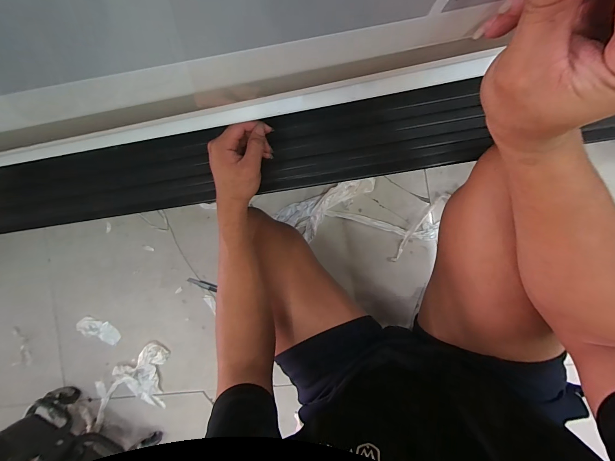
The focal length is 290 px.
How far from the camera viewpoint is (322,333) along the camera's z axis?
0.501 m

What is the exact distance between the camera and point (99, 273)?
0.985 m

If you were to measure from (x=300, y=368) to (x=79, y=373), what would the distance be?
36.36 inches

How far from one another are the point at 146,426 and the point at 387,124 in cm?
110.1

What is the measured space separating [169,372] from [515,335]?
95.6 cm

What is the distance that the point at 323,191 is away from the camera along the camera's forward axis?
0.818 m

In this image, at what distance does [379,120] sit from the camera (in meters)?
0.437

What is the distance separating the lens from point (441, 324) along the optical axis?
44.3 cm

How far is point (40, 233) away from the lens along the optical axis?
36.03 inches

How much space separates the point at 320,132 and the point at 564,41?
1.061 feet

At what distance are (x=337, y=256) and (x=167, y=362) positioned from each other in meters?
0.642

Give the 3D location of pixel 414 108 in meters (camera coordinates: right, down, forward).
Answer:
(0.157, -0.179, 0.422)

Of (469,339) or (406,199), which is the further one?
(406,199)

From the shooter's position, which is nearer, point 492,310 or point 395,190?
point 492,310

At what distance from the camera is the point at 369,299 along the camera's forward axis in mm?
817

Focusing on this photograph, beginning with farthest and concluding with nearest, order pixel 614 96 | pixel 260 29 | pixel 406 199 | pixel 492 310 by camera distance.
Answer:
pixel 406 199, pixel 260 29, pixel 492 310, pixel 614 96

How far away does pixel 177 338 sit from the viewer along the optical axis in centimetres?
92.5

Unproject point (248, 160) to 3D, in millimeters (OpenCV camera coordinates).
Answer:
(-79, -94, 385)

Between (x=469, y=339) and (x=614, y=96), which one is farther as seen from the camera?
(x=469, y=339)

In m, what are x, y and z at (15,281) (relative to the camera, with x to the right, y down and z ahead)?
(-0.997, 0.174, 0.984)

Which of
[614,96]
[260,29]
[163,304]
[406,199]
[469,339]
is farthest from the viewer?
[163,304]

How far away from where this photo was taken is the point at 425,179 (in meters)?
0.789

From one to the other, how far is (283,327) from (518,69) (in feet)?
1.472
